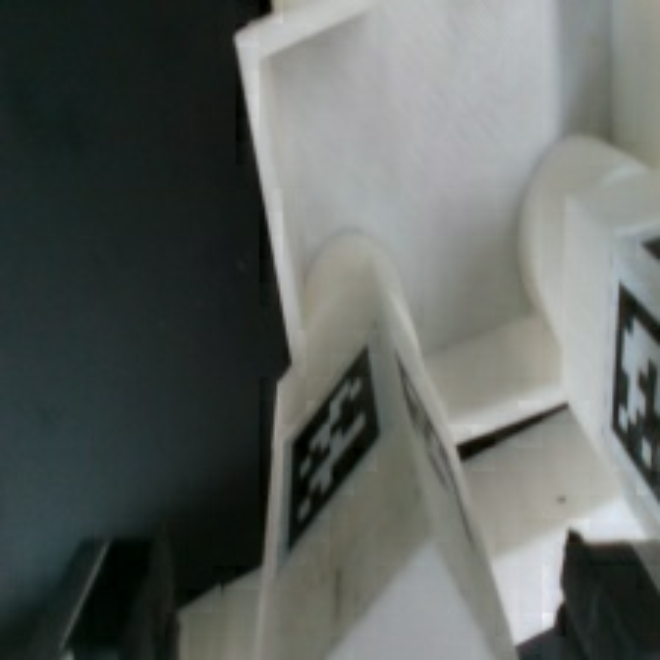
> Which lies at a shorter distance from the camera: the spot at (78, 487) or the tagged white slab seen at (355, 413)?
The tagged white slab seen at (355, 413).
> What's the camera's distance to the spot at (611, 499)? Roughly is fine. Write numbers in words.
Fourteen centimetres.
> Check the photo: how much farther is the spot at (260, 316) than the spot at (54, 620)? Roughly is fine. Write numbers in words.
Eight centimetres.
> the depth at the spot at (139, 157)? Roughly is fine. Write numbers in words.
Thirteen centimetres.
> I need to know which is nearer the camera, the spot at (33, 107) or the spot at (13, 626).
The spot at (33, 107).
